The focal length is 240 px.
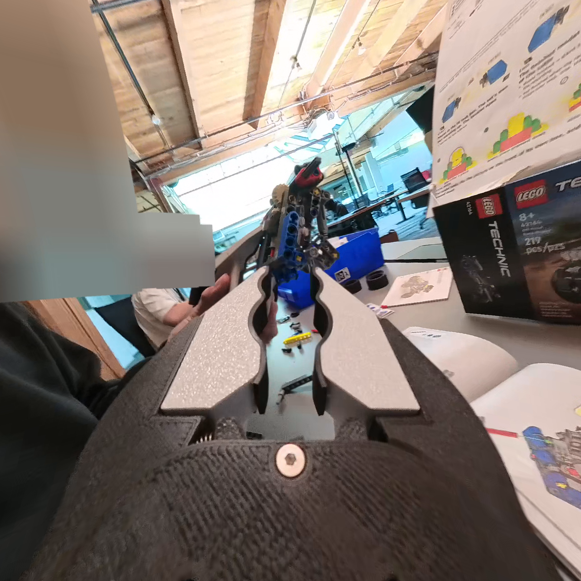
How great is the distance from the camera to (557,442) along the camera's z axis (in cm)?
13.5

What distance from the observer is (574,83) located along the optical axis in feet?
0.86

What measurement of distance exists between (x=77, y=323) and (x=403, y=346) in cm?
102.0

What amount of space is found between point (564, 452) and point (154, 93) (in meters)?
4.88

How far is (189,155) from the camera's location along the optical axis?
4.96 metres

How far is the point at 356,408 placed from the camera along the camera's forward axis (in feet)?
0.21

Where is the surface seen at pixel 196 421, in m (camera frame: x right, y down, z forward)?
(-0.023, 0.032, 0.060)

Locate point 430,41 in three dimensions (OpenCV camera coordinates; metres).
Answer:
(2.760, -4.908, 4.806)

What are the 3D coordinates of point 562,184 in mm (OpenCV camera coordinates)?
(211, -82, 189)

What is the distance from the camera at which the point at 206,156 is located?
4.95m

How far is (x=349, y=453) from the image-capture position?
5.1 centimetres

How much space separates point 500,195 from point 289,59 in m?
5.27

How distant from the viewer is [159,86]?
3.41 metres

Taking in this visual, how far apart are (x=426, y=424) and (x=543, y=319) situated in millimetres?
278

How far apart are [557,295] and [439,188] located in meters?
0.28

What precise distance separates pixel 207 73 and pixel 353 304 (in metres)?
4.84

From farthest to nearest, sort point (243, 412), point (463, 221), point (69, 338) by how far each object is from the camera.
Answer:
point (69, 338), point (463, 221), point (243, 412)

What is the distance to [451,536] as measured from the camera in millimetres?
40

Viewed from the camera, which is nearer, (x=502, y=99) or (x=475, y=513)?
(x=475, y=513)

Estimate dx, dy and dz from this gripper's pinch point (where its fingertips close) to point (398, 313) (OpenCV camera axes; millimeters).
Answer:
(172, 50, 234)

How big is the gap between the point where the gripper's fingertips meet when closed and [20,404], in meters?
0.24

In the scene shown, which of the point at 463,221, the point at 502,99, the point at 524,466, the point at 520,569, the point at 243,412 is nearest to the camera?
the point at 520,569

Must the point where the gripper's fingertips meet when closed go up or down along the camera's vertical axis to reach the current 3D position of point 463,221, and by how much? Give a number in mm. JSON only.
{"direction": "up", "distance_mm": 58}

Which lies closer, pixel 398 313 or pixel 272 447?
pixel 272 447

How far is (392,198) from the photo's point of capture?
419.7 cm

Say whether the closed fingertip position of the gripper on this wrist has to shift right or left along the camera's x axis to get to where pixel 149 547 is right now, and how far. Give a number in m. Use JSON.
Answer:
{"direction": "left", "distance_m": 0.023}
